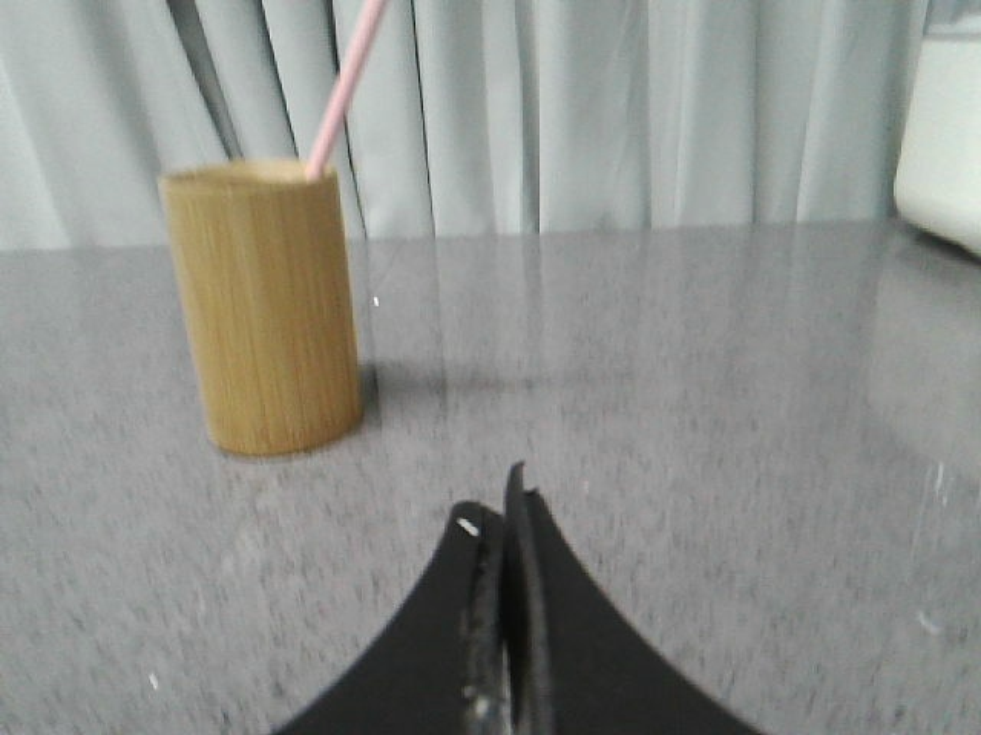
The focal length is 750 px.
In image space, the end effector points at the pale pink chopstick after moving up.
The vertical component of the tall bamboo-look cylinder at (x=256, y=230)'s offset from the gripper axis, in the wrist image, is 0.3 centimeters up.
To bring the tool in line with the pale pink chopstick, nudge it left.
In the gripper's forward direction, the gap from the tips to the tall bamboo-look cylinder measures 23.1 centimeters.
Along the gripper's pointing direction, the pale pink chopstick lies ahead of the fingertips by 24.9 centimeters.
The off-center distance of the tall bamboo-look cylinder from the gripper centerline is 10.5 centimeters left.
